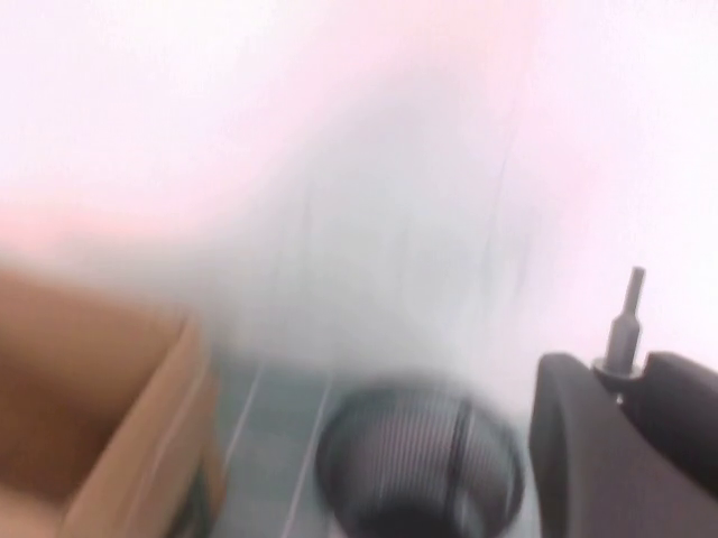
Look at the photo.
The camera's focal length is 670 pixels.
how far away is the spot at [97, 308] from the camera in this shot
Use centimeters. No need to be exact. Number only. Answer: 43
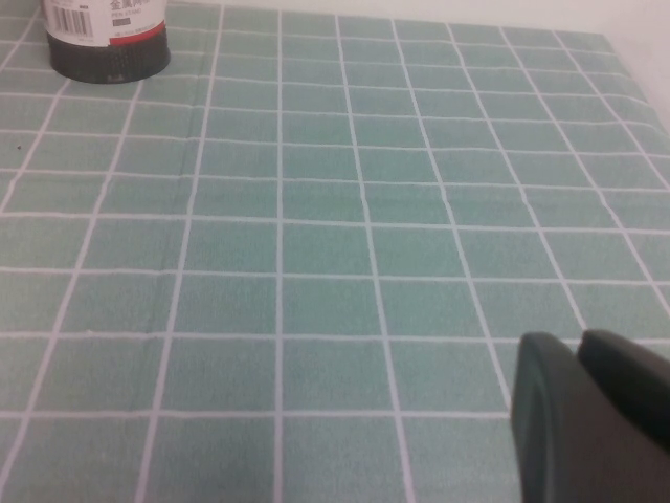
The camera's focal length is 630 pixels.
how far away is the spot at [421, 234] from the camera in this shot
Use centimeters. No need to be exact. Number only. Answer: 31
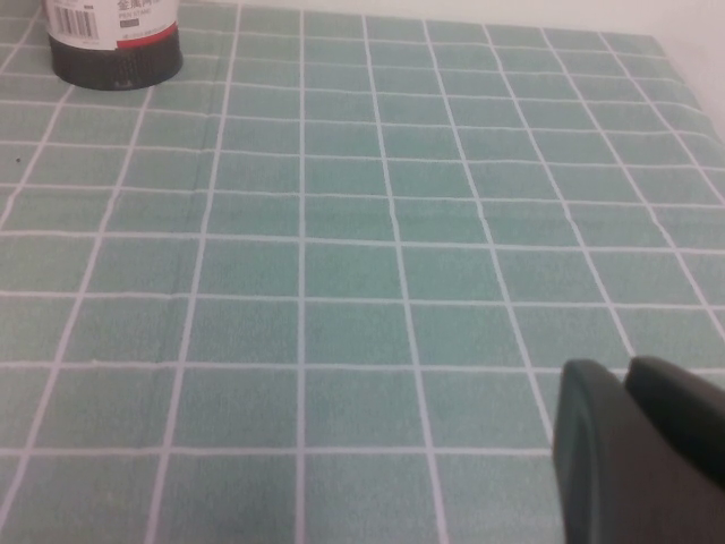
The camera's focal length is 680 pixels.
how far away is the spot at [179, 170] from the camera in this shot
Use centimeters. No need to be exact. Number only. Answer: 34
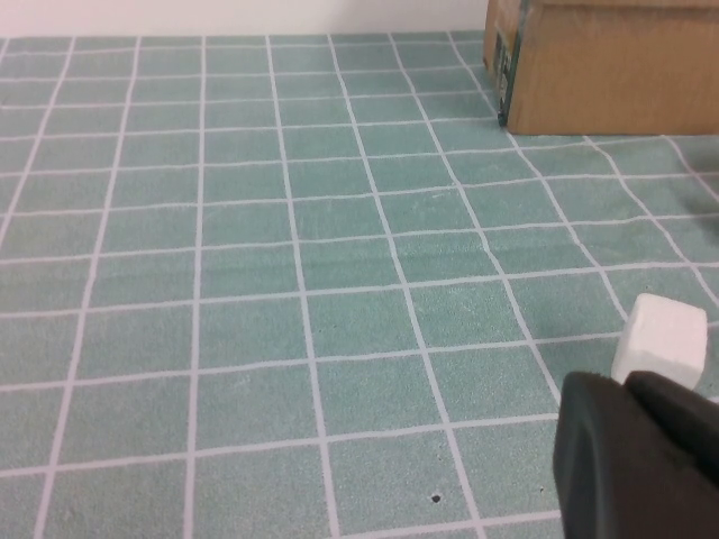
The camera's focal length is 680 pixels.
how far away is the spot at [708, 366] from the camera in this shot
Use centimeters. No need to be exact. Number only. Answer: 29
